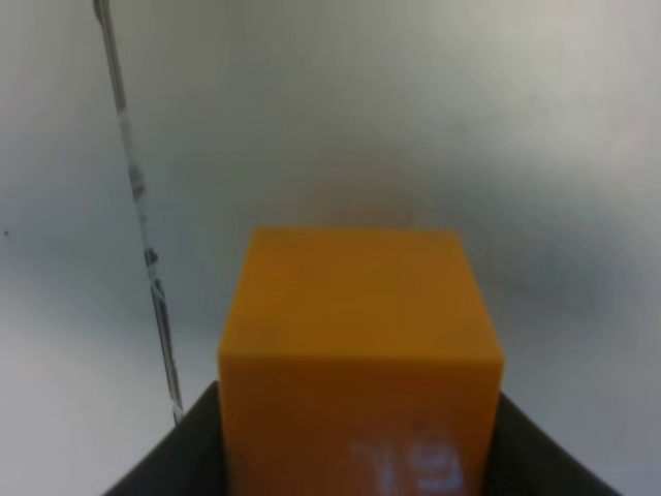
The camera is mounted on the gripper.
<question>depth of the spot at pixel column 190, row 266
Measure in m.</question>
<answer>Approximately 0.162 m.</answer>
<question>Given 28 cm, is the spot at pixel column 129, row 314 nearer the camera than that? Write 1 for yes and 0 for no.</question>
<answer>1</answer>
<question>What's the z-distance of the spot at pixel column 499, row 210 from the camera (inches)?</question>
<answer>Its depth is about 5.8 in.</answer>
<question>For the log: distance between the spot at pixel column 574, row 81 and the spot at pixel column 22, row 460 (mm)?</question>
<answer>Roughly 196 mm in a straight line.</answer>
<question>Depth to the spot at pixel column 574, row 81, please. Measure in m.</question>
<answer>Maybe 0.130 m.</answer>
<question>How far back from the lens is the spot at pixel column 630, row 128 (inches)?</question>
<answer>Approximately 5.3 in.</answer>
